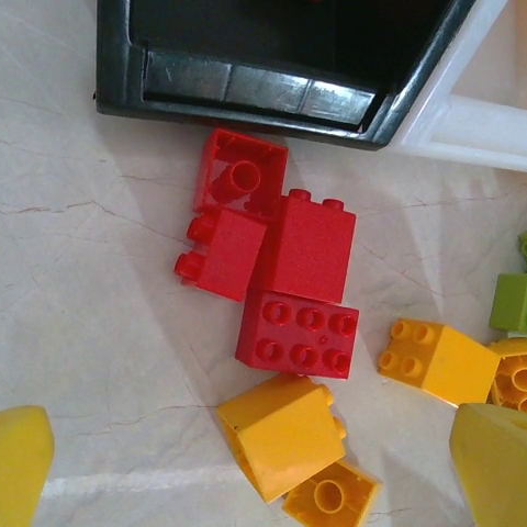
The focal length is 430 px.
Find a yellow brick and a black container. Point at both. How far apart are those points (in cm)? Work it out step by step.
Yellow brick: at (281, 428), depth ≈ 16.6 cm
Black container: at (323, 92), depth ≈ 16.5 cm
Difference in the image plane ≈ 13.1 cm
Depth difference = 16.6 - 16.5 = 0.1 cm
Total distance = sqrt(difference in the image plane^2 + depth difference^2) = sqrt(13.1^2 + 0.1^2) = 13.1 cm
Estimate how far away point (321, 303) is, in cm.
18.8
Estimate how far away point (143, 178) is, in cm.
18.1
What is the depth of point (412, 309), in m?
0.226
